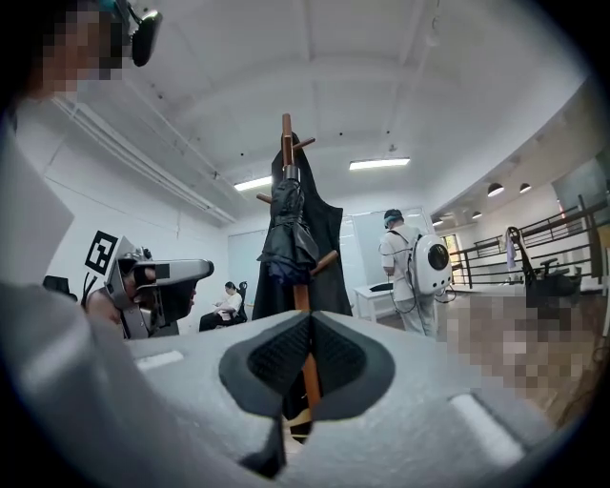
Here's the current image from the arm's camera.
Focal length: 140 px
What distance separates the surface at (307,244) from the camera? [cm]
25.8 cm
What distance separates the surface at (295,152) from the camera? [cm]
43.0 cm
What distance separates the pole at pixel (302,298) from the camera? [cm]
30.3 cm
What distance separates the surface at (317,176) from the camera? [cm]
366.9 cm
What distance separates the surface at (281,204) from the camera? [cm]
28.2 cm
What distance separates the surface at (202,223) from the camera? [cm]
316.4 cm
